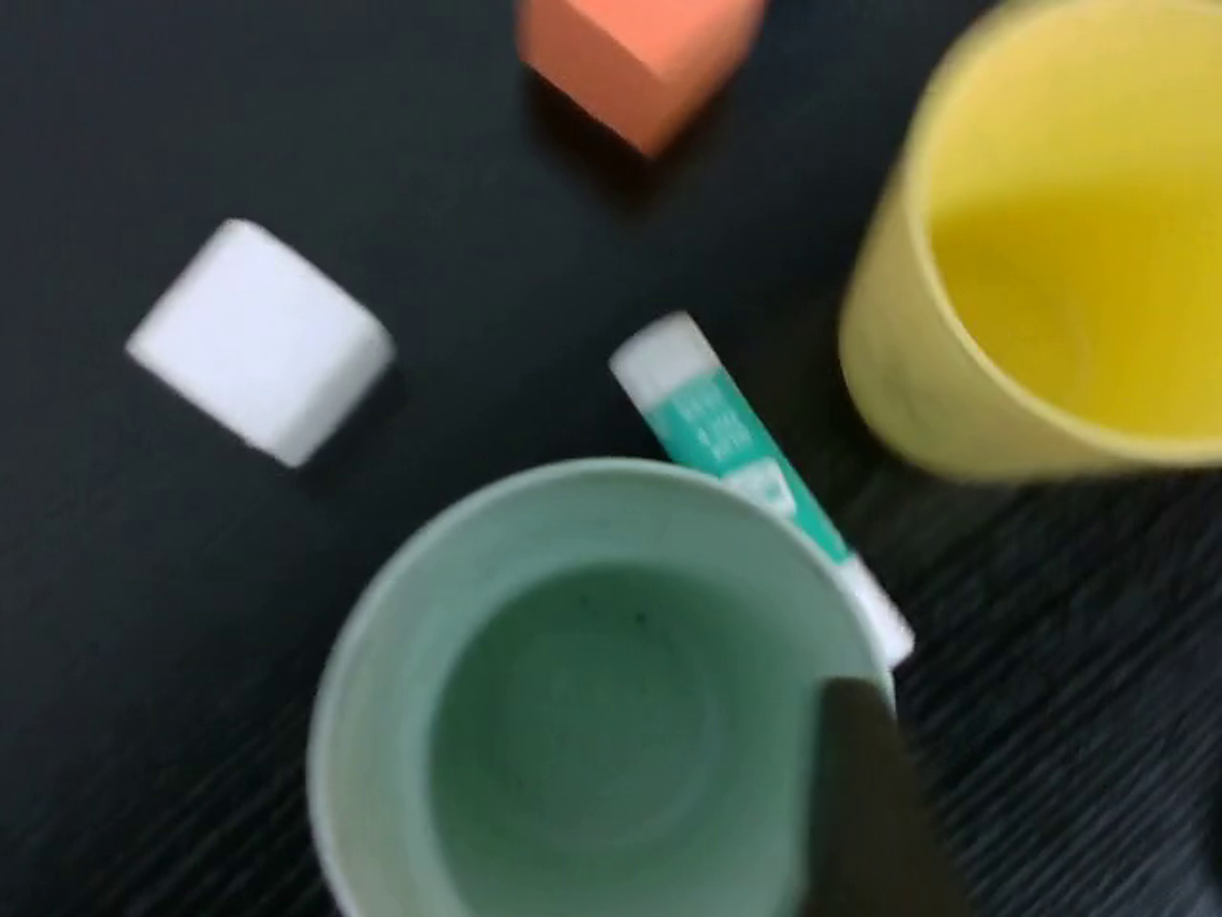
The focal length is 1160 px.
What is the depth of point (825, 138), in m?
0.28
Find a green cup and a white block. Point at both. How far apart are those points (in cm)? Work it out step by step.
Green cup: at (575, 747), depth ≈ 22.2 cm
White block: at (258, 342), depth ≈ 23.6 cm
Offset across the image ≈ 10.2 cm
Depth offset = 23.6 - 22.2 = 1.4 cm
Straight-line distance = √(offset across the image² + depth offset²) = √(10.2² + 1.4²) = 10.3 cm
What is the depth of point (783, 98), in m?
0.28
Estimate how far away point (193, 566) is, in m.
0.25
